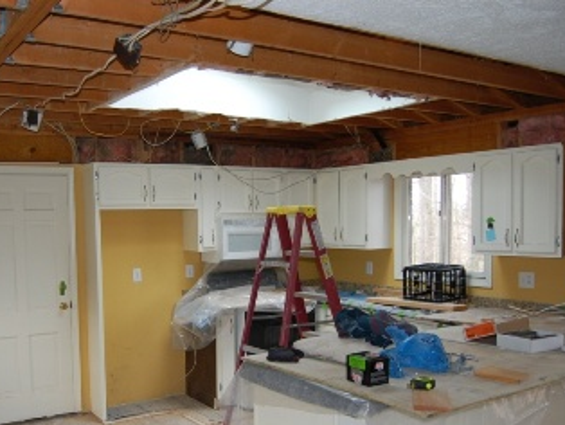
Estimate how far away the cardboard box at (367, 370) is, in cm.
253.5
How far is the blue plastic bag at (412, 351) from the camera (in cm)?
277.0
